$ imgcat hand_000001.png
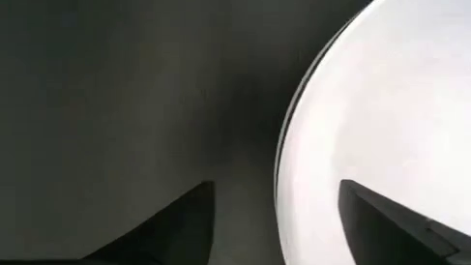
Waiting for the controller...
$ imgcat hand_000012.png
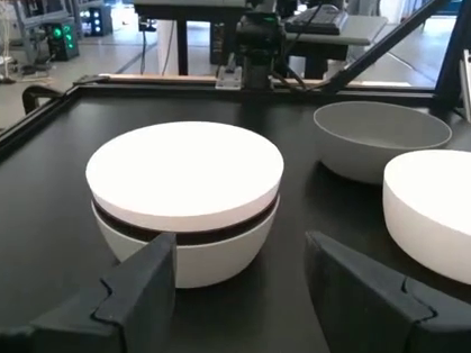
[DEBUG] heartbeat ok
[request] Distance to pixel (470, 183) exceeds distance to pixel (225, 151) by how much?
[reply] 63 mm
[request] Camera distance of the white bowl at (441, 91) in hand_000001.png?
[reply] 139 mm
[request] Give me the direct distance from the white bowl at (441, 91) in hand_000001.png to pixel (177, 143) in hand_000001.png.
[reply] 133 mm
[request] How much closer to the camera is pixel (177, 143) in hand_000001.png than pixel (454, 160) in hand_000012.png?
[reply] 221 mm
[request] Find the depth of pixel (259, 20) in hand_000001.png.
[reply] 160 mm
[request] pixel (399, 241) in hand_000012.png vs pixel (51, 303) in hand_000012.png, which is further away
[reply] pixel (399, 241) in hand_000012.png
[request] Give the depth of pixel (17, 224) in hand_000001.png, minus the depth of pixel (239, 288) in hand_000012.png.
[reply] -114 mm
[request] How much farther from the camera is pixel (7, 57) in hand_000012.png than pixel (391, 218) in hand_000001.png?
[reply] 4096 mm
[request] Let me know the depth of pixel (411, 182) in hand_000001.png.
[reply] 148 mm
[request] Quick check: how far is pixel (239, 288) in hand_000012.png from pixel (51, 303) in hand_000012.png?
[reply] 151 mm
